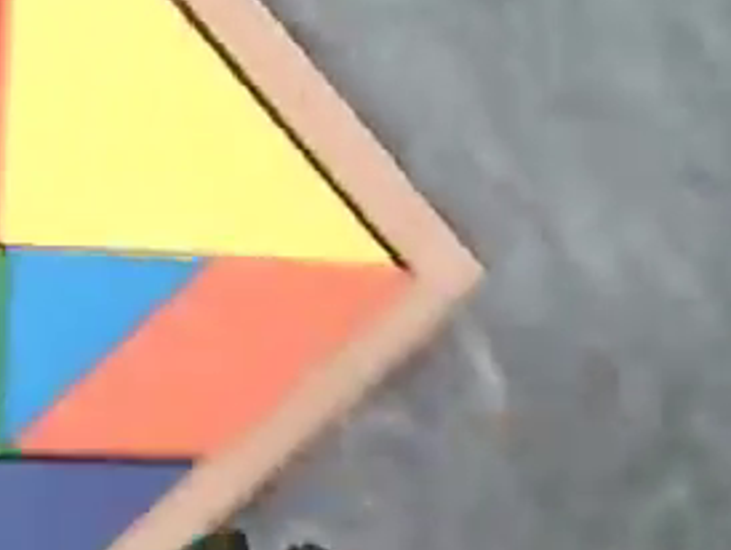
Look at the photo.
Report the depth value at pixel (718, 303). Roughly 24.0 centimetres.
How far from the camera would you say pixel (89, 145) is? Roughly 21.2 centimetres.
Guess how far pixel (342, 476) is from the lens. Roughly 22.7 centimetres.
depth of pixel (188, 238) Roughly 21.6 centimetres.
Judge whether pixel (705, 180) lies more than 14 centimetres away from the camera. Yes.
